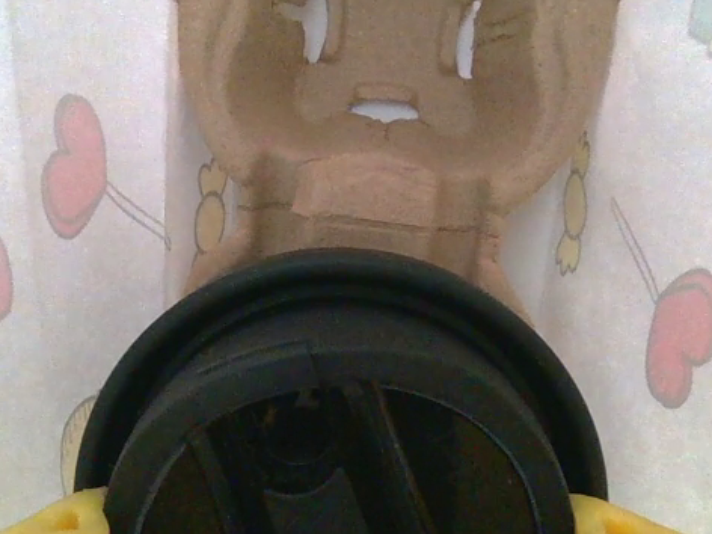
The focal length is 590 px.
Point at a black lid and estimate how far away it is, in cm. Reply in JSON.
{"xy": [338, 497], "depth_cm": 8.1}
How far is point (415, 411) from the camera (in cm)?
8.0
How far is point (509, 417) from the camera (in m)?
0.079
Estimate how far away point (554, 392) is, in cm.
10.1
